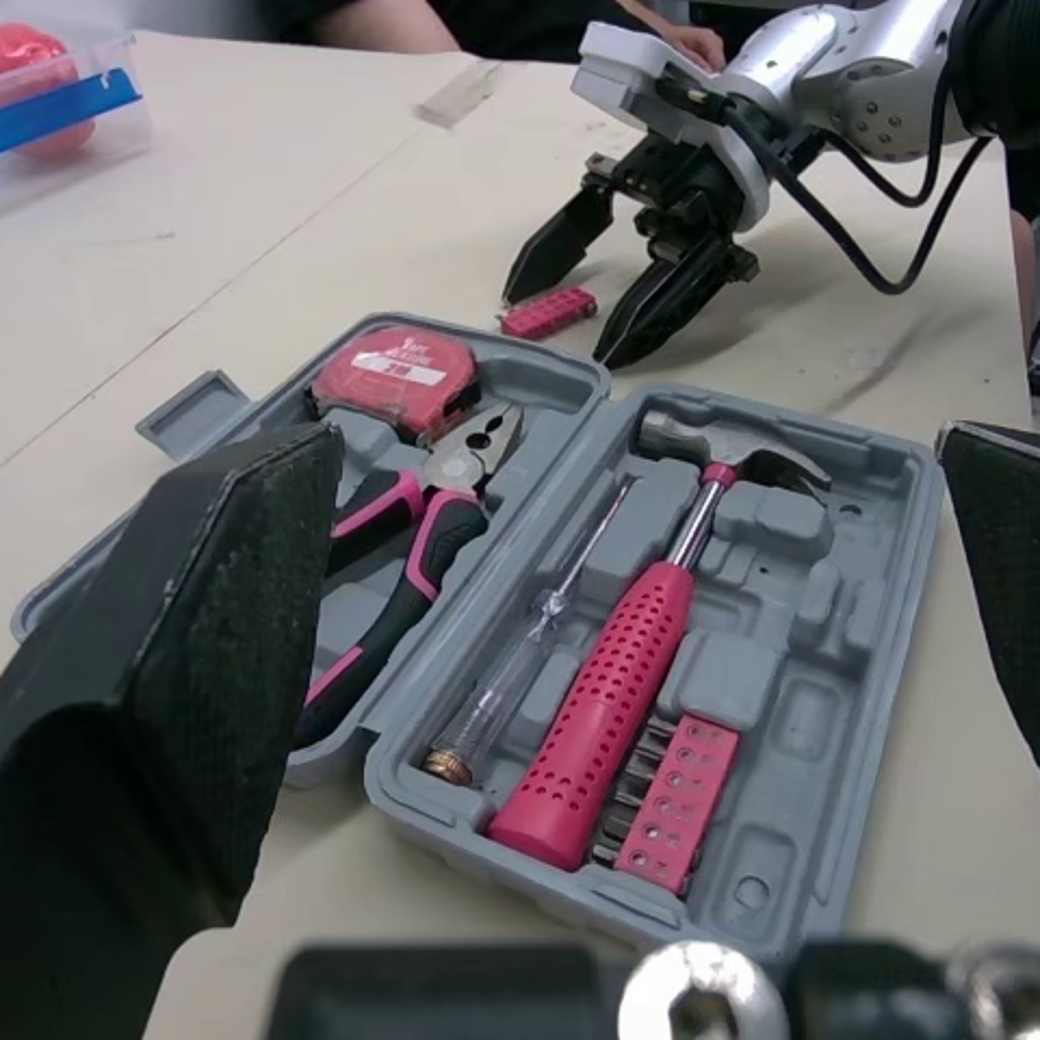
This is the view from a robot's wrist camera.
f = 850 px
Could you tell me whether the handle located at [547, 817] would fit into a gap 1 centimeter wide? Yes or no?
no
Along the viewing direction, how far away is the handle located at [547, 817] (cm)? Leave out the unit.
19.9
